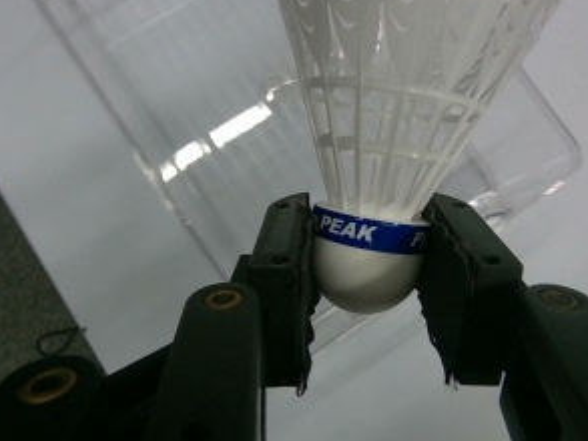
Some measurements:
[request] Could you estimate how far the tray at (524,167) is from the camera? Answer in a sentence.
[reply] The camera is 25.4 cm from the tray at (524,167).
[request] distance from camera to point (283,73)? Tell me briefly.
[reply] Estimated at 26.2 cm.
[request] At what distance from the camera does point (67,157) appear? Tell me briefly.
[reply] Roughly 26.1 cm from the viewpoint.
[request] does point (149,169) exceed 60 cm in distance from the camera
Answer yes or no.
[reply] no
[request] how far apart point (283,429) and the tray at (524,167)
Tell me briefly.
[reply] About 20.8 cm.
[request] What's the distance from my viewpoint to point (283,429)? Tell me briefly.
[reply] Looks like 24.1 cm.
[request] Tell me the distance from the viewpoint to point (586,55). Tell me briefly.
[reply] Somewhere near 26.1 cm.
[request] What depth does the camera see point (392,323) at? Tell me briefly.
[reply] Depth: 24.6 cm.
